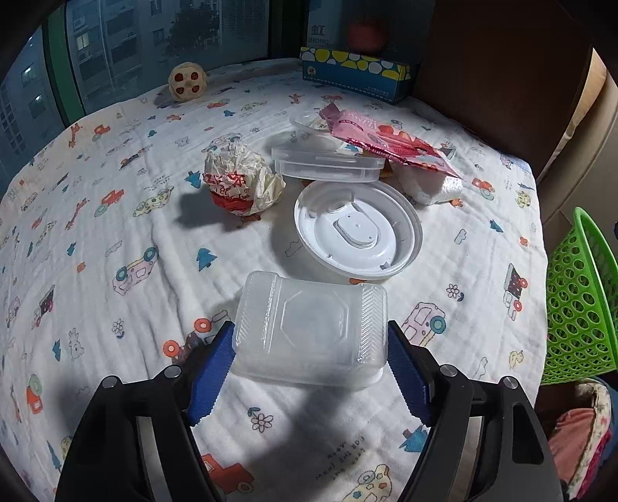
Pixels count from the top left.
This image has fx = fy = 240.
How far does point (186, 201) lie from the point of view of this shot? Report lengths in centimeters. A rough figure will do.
approx. 19 cm
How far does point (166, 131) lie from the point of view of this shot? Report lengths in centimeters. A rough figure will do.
approx. 27 cm
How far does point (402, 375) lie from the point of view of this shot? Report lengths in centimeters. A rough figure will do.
approx. 9 cm
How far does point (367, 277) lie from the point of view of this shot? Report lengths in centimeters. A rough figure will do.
approx. 15 cm
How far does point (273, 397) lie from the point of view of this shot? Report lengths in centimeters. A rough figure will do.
approx. 11 cm
